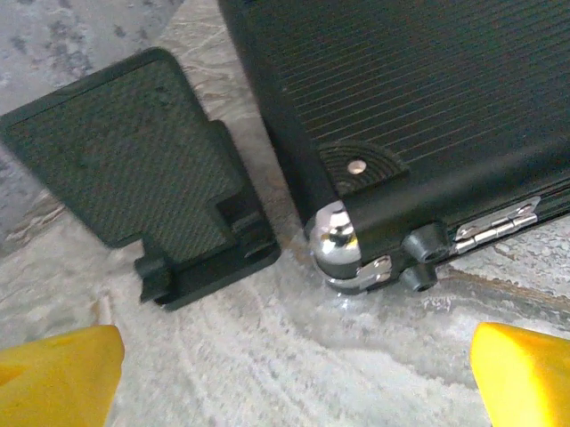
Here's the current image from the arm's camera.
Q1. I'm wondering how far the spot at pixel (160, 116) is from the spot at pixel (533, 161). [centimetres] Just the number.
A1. 13.0

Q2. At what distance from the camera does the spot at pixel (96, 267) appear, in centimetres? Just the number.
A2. 20.6

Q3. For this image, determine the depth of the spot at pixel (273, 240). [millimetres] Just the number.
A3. 178

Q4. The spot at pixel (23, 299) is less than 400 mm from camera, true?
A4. yep

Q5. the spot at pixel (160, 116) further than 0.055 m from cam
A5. yep

